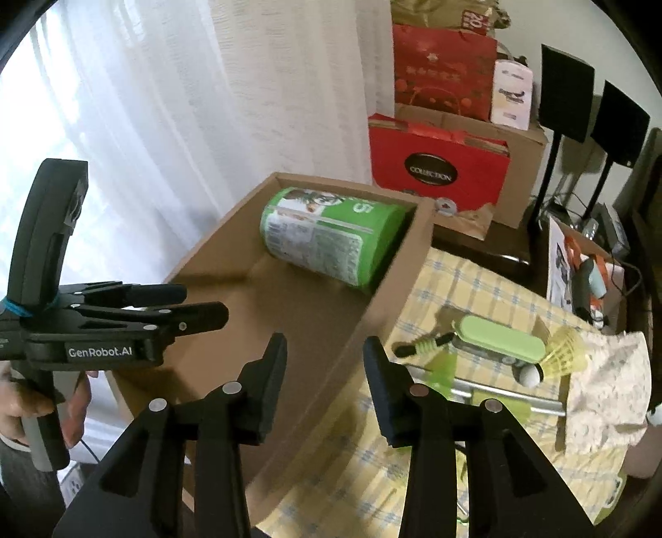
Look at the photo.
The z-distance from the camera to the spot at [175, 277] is 10.2 in.
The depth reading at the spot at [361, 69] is 11.5 in.
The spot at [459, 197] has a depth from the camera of 19.1 in.
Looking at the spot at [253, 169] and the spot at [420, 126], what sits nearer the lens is the spot at [253, 169].
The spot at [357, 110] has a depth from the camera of 13.6 in.
